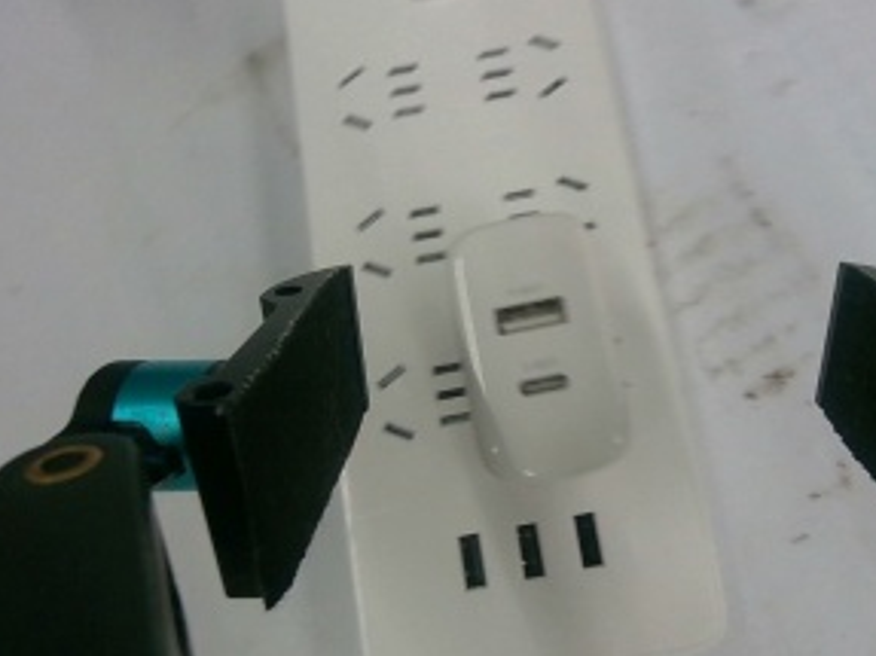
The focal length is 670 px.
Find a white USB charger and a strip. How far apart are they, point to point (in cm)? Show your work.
White USB charger: pixel (541, 358), depth ≈ 16.6 cm
Strip: pixel (505, 163), depth ≈ 17.6 cm
Difference in the image plane ≈ 5.2 cm
Depth difference = 17.6 - 16.6 = 1.0 cm
Total distance = √(difference in the image plane² + depth difference²) = √(5.2² + 1.0²) = 5.3 cm
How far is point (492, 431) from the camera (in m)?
0.163
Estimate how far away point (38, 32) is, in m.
0.221
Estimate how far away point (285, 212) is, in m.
0.207
